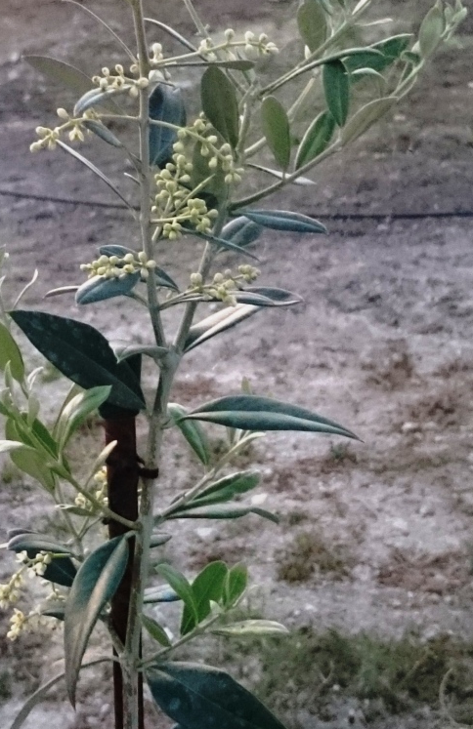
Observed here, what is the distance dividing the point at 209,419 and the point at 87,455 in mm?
3708

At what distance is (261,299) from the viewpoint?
145 cm

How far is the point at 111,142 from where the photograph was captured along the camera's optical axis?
1433 mm

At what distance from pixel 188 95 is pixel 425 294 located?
13.9 feet

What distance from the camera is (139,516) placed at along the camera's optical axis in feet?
4.85

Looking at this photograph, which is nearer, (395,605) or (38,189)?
(395,605)

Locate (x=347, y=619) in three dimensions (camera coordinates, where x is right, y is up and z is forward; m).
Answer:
(0.38, -0.88, 4.15)

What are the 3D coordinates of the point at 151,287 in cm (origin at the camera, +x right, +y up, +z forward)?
(-9, 8, 133)

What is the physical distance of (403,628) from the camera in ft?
13.5

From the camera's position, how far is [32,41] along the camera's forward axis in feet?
43.3

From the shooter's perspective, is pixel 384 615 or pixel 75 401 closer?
pixel 75 401

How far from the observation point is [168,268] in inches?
289

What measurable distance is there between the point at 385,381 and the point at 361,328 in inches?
26.5

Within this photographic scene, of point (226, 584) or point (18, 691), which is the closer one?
point (226, 584)

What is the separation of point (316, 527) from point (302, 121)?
190 inches

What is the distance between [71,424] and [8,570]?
3.43 meters

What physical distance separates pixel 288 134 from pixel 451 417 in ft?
13.9

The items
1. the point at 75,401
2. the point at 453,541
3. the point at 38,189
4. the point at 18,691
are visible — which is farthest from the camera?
the point at 38,189

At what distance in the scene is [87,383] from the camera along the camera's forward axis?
4.31ft

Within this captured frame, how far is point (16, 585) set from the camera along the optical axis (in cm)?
135

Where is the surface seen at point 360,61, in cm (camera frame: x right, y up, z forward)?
(14, 35, 145)

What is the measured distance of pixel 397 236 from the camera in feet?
25.8

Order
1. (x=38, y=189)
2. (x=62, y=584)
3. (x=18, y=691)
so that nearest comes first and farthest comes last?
(x=62, y=584) < (x=18, y=691) < (x=38, y=189)
